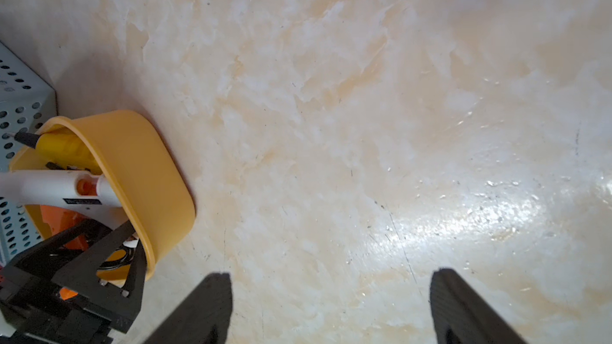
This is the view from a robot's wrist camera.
fingertip-to-blue basket at (4,99) distance: 44 centimeters
